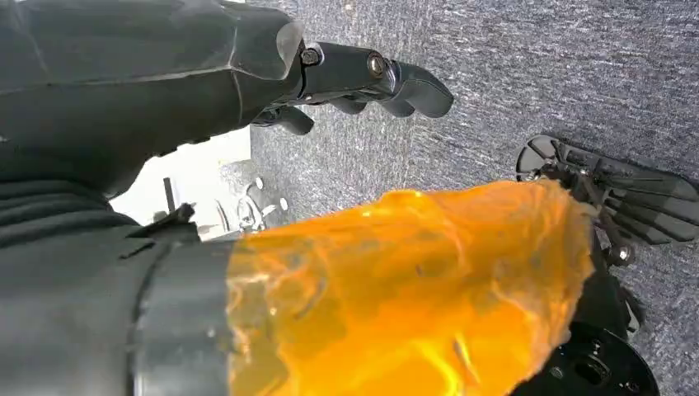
1. depth of pixel 428,186
I need it in centimetres.
105.3 centimeters.
2. Which is further into the scene, pixel 574,329 or pixel 594,201?
Pixel 594,201.
3. Please tell me the depth of pixel 609,343 as seen from the camera. I need it in centimetres.
23.4 centimeters.
4. What's the camera depth reading for pixel 607,298 in centimetres?
28.2 centimeters.
5. Find the real distance, not the image one, between pixel 607,298 and pixel 609,343. I need it in centimetres.
6.2 centimeters.
